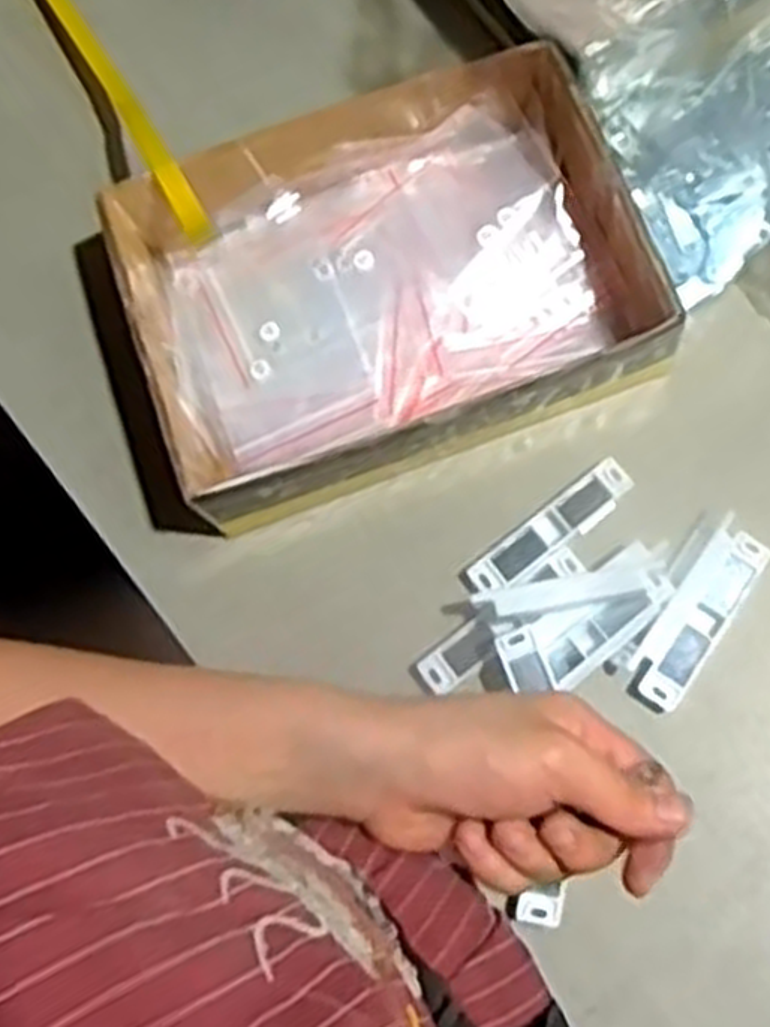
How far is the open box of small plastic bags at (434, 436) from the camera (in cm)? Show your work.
Edge pixels: (142, 374), (626, 189)
Actual size ≈ 26.7 cm
Size in pixels = √((626 − 142)² + (374 − 189)²) = 518 px
Focal length ≈ 1130 px
Depth = focal length × actual size / size in pixels = 1130 × 26.7 / 518 = 58.2 cm
